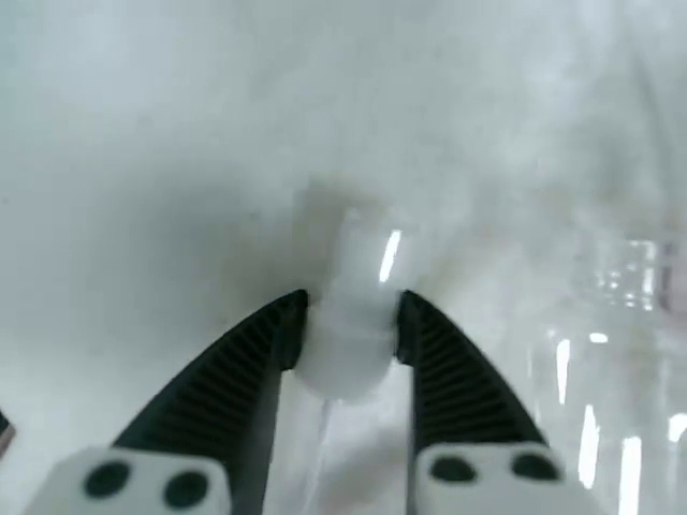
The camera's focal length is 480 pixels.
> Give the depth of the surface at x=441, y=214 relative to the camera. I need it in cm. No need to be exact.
12
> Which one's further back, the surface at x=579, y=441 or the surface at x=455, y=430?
surface at x=579, y=441
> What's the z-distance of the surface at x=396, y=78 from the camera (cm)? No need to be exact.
11
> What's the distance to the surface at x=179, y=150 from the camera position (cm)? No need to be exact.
11
